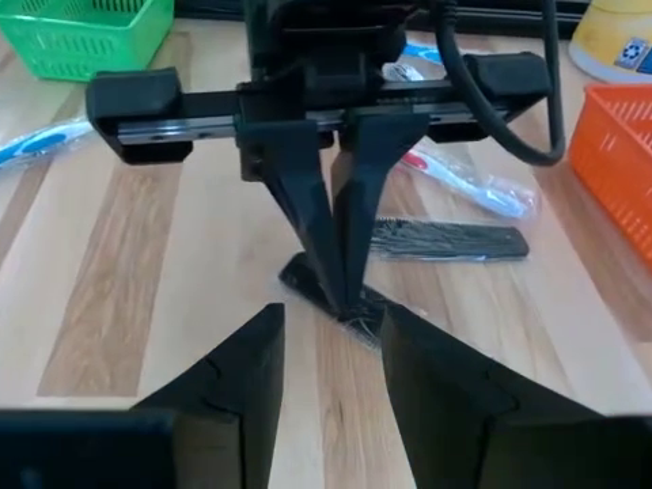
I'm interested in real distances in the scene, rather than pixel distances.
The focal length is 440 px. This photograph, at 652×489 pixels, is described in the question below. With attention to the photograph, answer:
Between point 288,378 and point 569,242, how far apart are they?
211 millimetres

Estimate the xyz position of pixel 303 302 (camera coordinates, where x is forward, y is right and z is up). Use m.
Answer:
(0.248, -0.013, -0.032)

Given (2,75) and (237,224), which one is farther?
(2,75)

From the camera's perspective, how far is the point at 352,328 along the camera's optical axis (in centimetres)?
24.0

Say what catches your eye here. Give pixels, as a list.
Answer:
- small dark sachet (306, 277)

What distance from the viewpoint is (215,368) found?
68 millimetres

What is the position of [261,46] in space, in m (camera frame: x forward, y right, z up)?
(0.169, -0.025, 0.076)

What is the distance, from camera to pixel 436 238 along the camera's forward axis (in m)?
0.292

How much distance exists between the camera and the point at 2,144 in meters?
0.299

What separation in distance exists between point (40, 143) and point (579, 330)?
0.365 meters

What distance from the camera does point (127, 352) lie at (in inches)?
8.45

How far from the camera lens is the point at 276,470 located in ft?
0.625

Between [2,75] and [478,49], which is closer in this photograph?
[2,75]

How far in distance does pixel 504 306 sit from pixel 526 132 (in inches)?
7.48

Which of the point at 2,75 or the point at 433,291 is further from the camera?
the point at 2,75

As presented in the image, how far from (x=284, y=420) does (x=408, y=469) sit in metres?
0.059

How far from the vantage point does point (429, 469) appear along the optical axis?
0.255 feet

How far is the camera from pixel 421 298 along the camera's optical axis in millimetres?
261
